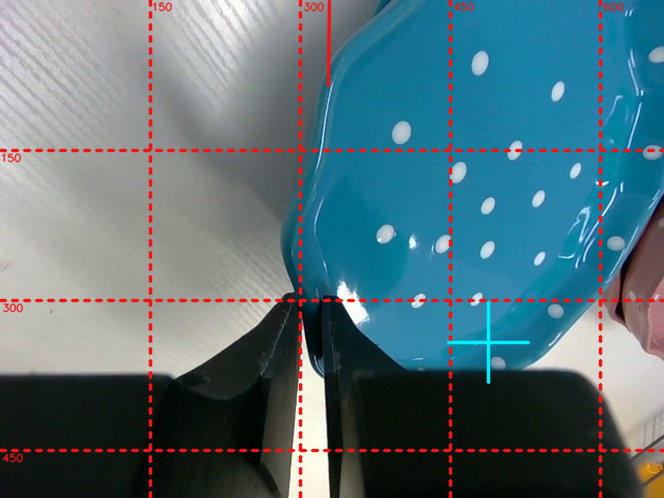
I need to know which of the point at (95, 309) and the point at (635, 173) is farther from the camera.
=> The point at (635, 173)
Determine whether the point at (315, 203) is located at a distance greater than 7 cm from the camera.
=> Yes
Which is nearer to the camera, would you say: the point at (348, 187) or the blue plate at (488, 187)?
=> The point at (348, 187)
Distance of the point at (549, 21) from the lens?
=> 14.0 cm
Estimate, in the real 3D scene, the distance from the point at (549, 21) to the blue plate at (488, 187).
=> 6.0 cm
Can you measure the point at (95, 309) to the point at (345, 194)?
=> 11.5 cm
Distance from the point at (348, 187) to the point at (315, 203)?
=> 1.2 cm
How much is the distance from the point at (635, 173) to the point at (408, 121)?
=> 13.9 cm
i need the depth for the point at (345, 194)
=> 13.3 cm
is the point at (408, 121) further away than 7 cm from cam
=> Yes
